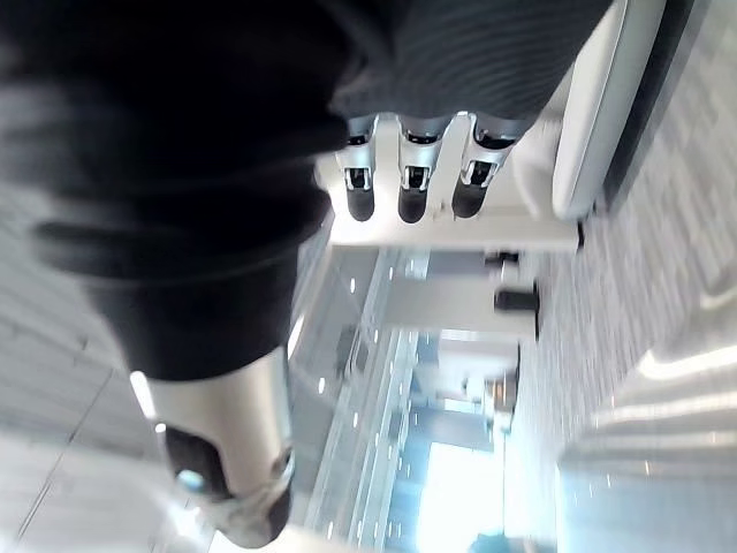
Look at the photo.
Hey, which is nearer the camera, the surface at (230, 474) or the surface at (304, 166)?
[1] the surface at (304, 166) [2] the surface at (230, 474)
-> 1
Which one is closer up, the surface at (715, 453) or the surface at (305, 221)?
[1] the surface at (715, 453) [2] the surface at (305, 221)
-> 2
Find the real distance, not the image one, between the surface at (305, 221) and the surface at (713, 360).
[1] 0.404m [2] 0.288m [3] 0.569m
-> 1
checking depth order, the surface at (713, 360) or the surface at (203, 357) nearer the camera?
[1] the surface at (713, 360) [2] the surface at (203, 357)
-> 2
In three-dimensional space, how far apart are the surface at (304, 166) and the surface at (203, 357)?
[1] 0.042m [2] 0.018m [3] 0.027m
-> 1
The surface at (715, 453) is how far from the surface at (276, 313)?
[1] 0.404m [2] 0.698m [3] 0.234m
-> 1
